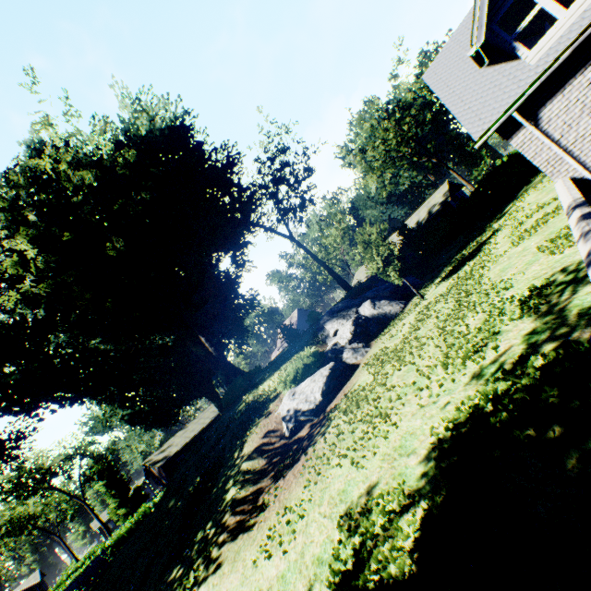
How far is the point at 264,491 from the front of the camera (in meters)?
9.08

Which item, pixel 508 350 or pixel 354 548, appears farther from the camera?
pixel 508 350

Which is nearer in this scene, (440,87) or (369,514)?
(369,514)

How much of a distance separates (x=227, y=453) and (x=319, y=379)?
589 centimetres

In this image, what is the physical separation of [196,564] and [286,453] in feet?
12.7

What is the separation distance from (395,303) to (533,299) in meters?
12.3

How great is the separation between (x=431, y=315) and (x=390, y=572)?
940 cm

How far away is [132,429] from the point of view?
118 feet

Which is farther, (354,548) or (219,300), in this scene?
(219,300)

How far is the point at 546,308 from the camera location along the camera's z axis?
5.34 meters

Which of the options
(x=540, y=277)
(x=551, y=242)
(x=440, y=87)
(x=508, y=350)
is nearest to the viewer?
(x=508, y=350)

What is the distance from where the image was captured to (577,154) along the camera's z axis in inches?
339

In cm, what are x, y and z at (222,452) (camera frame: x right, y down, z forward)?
(-379, 809, 1527)

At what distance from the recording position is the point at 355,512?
4.70 meters

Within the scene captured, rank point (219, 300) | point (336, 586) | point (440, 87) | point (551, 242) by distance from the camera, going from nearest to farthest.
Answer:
1. point (336, 586)
2. point (551, 242)
3. point (440, 87)
4. point (219, 300)

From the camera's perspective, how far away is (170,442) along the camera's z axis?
155 feet

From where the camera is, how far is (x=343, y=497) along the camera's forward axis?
211 inches

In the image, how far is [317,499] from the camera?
6.09m

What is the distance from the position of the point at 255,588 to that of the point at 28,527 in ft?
276

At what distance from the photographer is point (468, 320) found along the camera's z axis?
7922 millimetres

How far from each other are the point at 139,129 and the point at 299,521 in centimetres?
3077

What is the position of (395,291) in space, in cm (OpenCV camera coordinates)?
(688, -29, 2030)

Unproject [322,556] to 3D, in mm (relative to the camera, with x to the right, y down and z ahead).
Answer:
(416, 3983, 4512)
